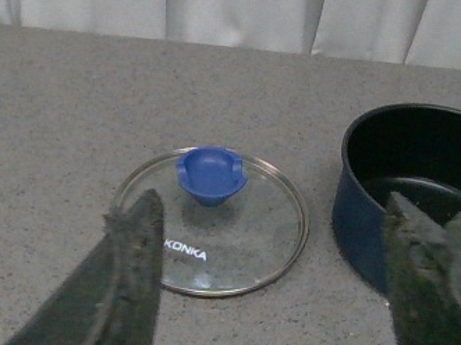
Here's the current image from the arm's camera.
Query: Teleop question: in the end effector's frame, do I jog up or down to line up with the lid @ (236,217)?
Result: Down
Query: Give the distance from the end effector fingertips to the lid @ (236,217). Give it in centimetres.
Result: About 39 cm
